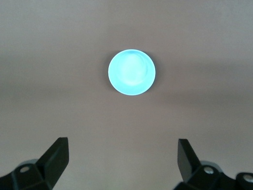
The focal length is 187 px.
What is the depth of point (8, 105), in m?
0.55
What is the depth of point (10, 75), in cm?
52.1
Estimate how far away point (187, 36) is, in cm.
49.6
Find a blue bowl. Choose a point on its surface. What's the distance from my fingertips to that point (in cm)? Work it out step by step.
Where the fingertips would meet: at (124, 143), depth ≈ 16.4 cm
Blue bowl: at (131, 72), depth ≈ 51.6 cm
Forward = object depth - fingertip depth = 51.6 - 16.4 = 35.2 cm
Right of the fingertips ≈ -0.4 cm
Down from the fingertips ≈ -6.6 cm
Distance = √(forward² + right² + down²) = √(35.2² + (-0.4)² + (-6.6)²) = 35.8 cm
